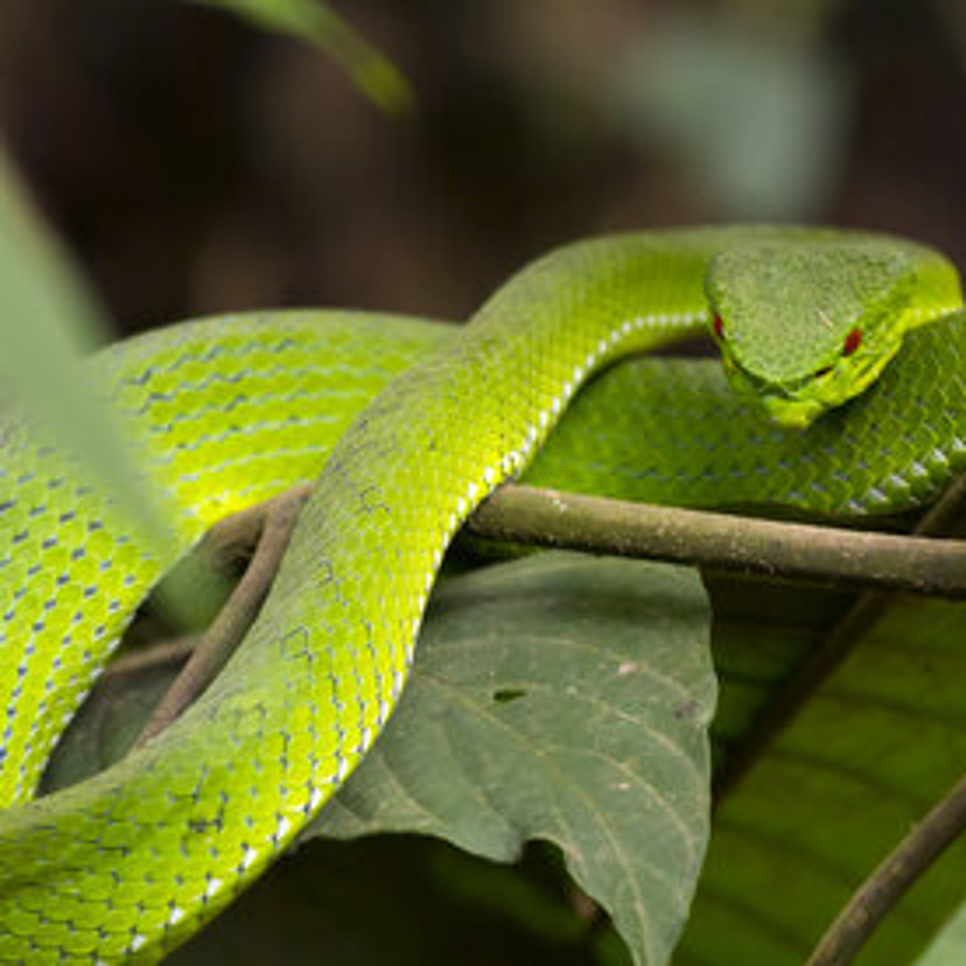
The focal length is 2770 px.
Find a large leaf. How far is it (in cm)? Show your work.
Pixel: (537, 736)
Edges: (82, 715), (705, 743)
Span in pixels = sqrt((705 - 82)**2 + (743 - 715)**2) = 624 px
Real span ~ 8.5 cm
Depth = focal length * real span / span in pixels = 2770 * 8.5 / 624 = 37.7 cm
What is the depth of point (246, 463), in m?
0.470
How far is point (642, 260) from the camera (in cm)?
52.1
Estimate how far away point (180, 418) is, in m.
0.463
